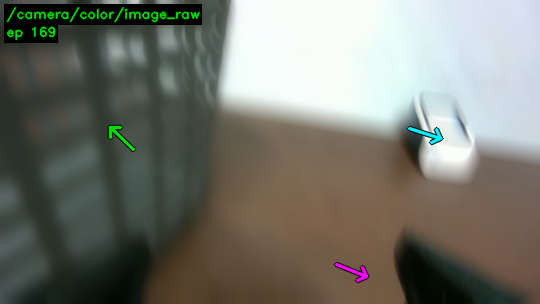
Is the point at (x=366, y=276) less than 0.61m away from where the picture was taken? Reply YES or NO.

YES

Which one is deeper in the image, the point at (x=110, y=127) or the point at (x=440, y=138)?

The point at (x=440, y=138)

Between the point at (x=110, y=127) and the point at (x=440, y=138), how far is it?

About 0.480m

